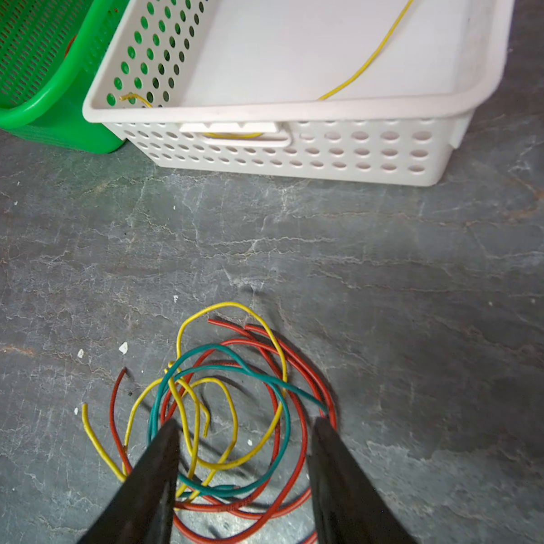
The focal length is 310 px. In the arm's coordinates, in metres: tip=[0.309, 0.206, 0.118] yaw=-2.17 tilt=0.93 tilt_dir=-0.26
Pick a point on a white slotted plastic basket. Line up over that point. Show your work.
White slotted plastic basket: at (231, 66)
Going straight down, the gripper lands at: (311, 422)
Offset right in the image ≈ -0.050 m
Offset up in the image ≈ 0.292 m
Image right, in the arm's axes = (cos(yaw), sin(yaw)) = (cos(-2.17), sin(-2.17)) = (-0.564, -0.826)
Image up, in the arm's axes = (-sin(yaw), cos(yaw)) = (0.826, -0.564)
Move = offset right × image right + offset up × image up = -0.050 × (-0.564, -0.826) + 0.292 × (0.826, -0.564) = (0.269, -0.123) m
Target = tip + move = (0.309, 0.206) + (0.269, -0.123) = (0.578, 0.083) m
Length of the move = √(0.269² + (-0.123)²) = 0.296 m
Lined up before the move (within 0.02 m)? 0.296 ≥ 0.02, so no
